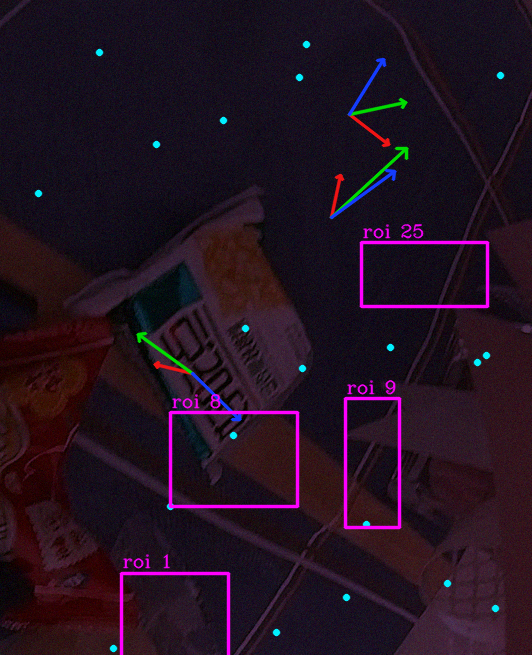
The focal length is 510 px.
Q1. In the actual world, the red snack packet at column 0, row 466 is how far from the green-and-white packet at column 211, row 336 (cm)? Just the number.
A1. 6.9

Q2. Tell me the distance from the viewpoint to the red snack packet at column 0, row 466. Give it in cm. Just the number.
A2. 9.7

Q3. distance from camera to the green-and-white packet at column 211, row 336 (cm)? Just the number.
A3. 14.3

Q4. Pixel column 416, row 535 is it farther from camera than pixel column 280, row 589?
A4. yes

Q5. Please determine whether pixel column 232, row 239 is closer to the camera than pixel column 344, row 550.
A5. yes

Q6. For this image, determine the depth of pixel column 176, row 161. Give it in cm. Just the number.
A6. 15.6

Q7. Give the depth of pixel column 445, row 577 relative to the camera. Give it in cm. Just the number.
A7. 12.5

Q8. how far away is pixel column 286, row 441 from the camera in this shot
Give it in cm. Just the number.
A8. 19.6

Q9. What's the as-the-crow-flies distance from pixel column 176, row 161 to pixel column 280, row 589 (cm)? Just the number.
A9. 18.4

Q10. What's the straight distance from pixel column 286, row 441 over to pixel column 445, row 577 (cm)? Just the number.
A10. 8.8

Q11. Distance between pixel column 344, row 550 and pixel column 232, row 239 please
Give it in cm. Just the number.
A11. 16.9

